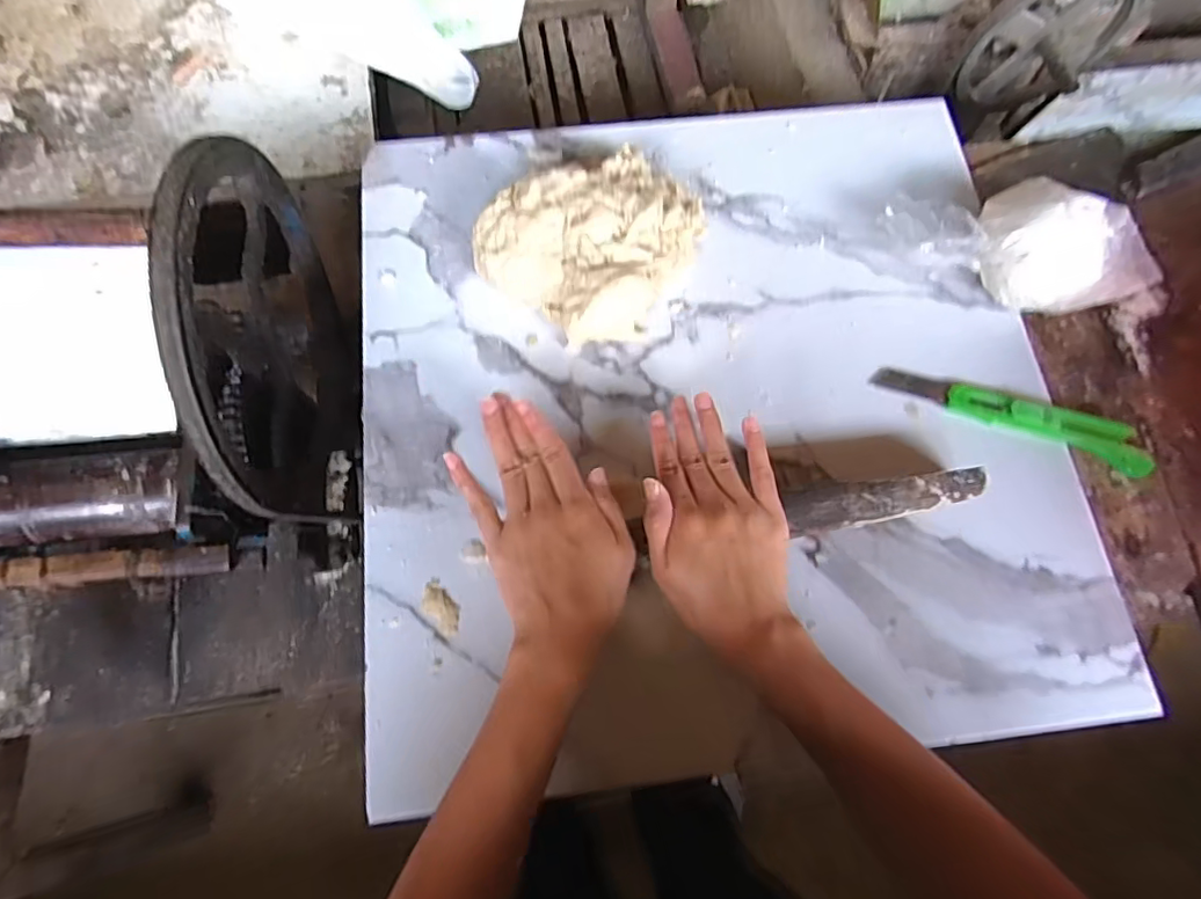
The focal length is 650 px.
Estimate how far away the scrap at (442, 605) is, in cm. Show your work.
Edges: (422, 591), (458, 630)
True size ≈ 3.4 cm
Size in the image = √((458 - 422)² + (630 - 591)²) = 53 px
Depth = focal length × true size / size in the image = 650 × 3.4 / 53 = 41.7 cm
